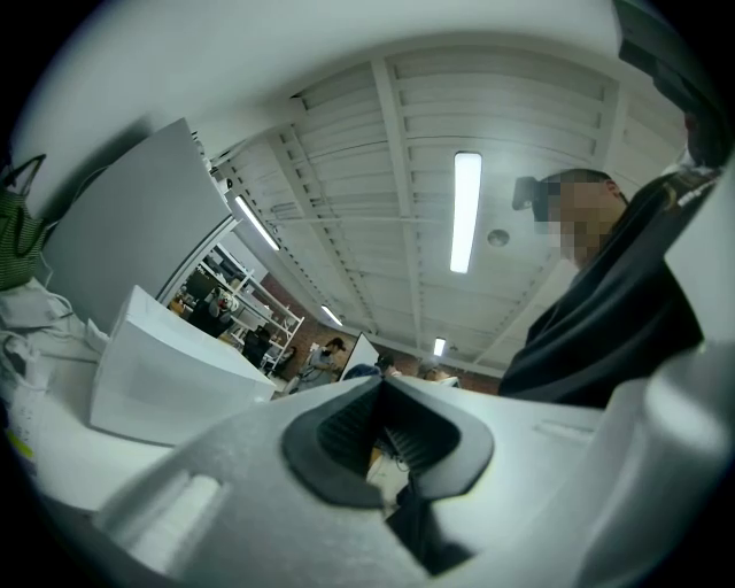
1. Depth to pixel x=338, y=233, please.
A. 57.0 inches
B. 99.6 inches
B.
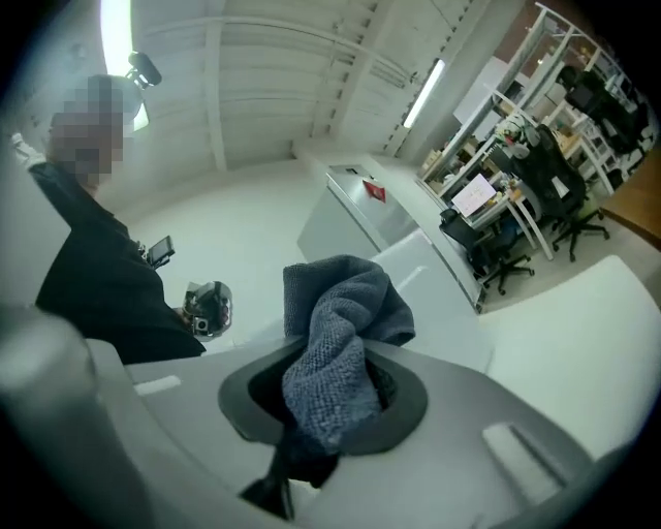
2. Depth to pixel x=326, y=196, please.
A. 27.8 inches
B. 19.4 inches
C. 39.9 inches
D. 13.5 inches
A.
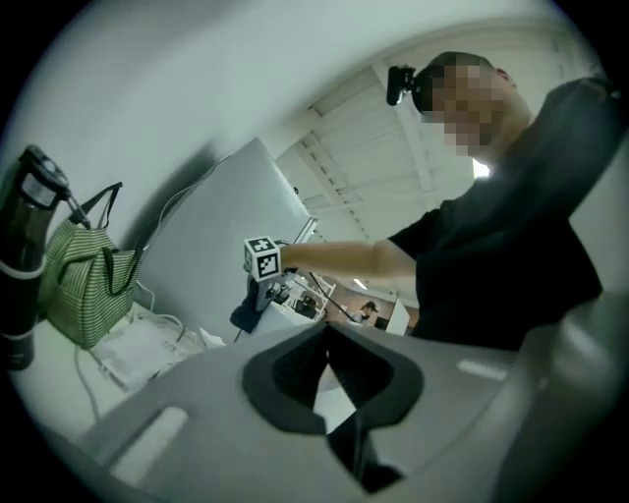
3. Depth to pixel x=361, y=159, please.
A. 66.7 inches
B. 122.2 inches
A.
